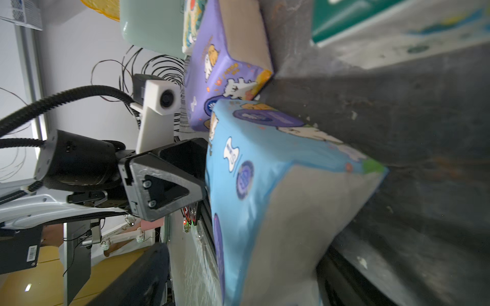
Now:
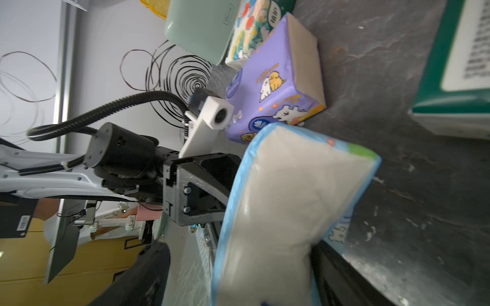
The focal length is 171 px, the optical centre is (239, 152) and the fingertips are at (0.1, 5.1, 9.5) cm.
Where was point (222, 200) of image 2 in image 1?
[182, 184]
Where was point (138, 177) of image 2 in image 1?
[100, 183]
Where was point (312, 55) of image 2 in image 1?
[253, 20]
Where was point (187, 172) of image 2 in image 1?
[140, 165]
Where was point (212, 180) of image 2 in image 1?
[170, 167]
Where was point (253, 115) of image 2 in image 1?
[205, 98]
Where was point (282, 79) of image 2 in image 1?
[217, 51]
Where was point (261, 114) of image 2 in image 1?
[211, 95]
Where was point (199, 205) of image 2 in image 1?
[167, 198]
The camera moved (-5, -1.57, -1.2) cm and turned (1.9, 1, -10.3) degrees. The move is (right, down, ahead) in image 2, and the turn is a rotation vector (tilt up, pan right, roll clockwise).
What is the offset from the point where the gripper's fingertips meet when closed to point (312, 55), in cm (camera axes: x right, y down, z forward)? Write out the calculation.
In image 1: (253, 20)
Lens distortion: small
Corrected for the turn = (253, 20) rotated by (-1.9, -1, 10.3) degrees = (272, 33)
Disparity in x = 272 - 312 = -40 px
Pixels from centre = 272 - 239 = 33 px
Depth = (focal length * move right - pixels from centre * move ahead) / disparity = (171 * (-5) - 33 * (-1.2)) / (-40) = (-855 - (-39.6)) / (-40) = -815.4 / (-40) = 20.4 cm
Right of the camera ~ 8.6 cm
Down from the camera ~ -10.8 cm
Offset = (right, down, depth) - fingertips = (8.6, -10.8, 20.4) - (0.1, 5.1, 9.5) = (8.5, -15.9, 10.9) cm
Between the fingers? no
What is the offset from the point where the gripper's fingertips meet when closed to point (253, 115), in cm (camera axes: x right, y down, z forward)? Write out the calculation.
In image 1: (205, 98)
Lens distortion: small
Corrected for the turn = (205, 98) rotated by (-1.9, -1, 10.3) degrees = (212, 99)
Disparity in x = 212 - 253 = -41 px
Pixels from centre = 212 - 239 = -27 px
Depth = (focal length * move right - pixels from centre * move ahead) / disparity = (171 * (-5) - (-27) * (-1.2)) / (-41) = (-855 - 32.4) / (-41) = -887.4 / (-41) = 21.6 cm
Right of the camera ~ 1.8 cm
Down from the camera ~ -4.3 cm
Offset = (right, down, depth) - fingertips = (1.8, -4.3, 21.6) - (0.1, 5.1, 9.5) = (1.7, -9.4, 12.1) cm
Between the fingers? no
